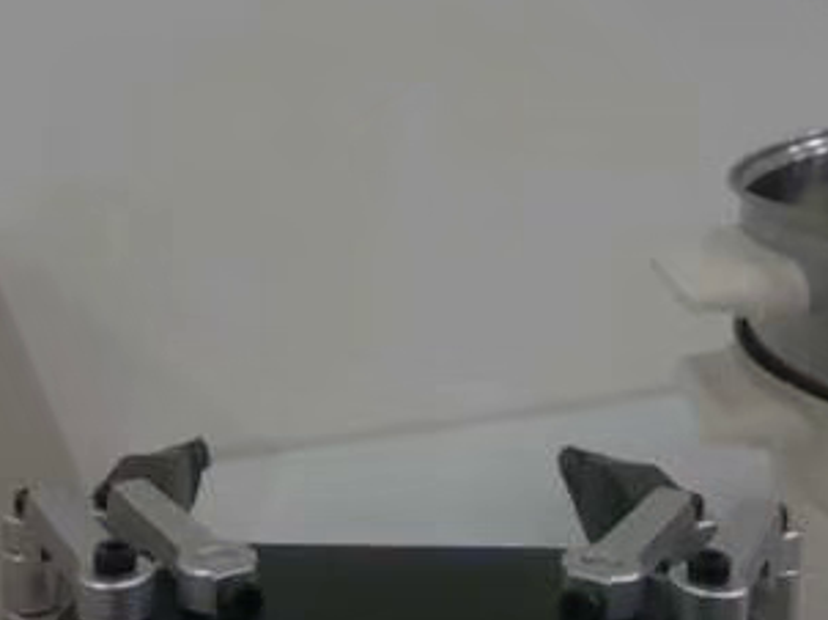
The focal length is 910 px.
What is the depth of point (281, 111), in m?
0.68
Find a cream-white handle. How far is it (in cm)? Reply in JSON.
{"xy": [727, 275], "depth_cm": 36.8}
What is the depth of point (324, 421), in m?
0.73
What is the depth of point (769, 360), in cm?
39.1
